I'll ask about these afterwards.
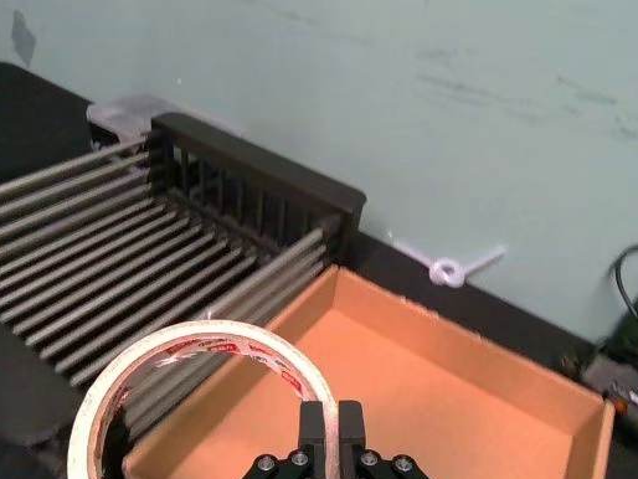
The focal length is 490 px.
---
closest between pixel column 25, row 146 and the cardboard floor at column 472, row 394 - The cardboard floor at column 472, row 394.
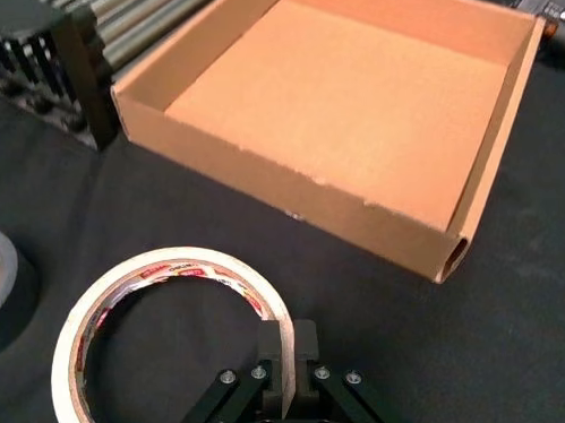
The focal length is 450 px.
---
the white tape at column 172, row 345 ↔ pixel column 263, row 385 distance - 2.5 in.
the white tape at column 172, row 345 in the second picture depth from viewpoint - 7.8 in.
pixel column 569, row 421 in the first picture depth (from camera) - 12.1 in.
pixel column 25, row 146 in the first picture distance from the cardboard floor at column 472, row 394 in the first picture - 21.2 in.
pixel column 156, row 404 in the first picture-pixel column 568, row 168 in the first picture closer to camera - Pixel column 156, row 404 in the first picture.
